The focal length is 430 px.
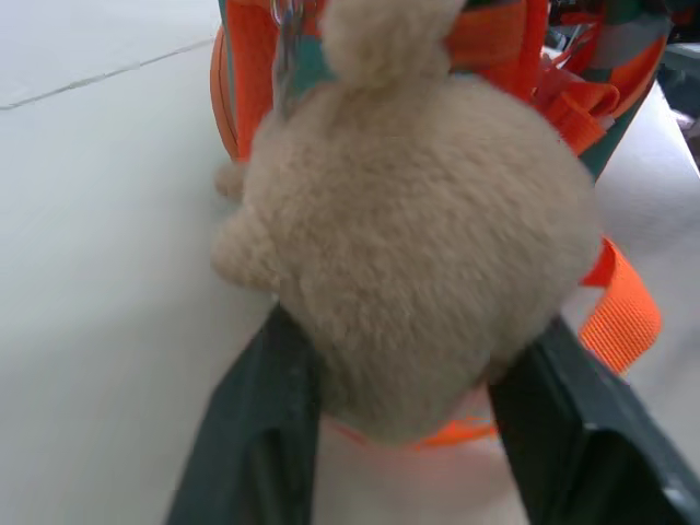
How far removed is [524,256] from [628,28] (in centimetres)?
13.0

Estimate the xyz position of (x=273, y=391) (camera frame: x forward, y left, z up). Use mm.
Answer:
(62, 11, -18)

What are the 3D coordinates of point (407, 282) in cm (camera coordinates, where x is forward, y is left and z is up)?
(6.5, -0.9, -0.3)

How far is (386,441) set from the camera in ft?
0.249

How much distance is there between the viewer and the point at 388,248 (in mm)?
66

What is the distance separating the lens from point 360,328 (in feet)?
0.219

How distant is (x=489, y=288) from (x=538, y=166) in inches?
0.87

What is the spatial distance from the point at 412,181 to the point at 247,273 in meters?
0.031

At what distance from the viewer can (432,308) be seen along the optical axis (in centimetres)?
6.4

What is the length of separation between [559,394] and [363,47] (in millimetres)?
58

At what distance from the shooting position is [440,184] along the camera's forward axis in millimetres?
67

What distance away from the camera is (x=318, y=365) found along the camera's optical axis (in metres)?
0.071

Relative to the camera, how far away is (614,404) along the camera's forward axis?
0.063 meters

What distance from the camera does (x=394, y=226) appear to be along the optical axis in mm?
66

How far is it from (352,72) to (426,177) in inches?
0.78

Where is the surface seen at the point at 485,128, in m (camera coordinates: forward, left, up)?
(0.068, -0.022, 0.022)

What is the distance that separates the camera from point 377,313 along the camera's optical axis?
0.066 meters

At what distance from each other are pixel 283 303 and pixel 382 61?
4.1 centimetres
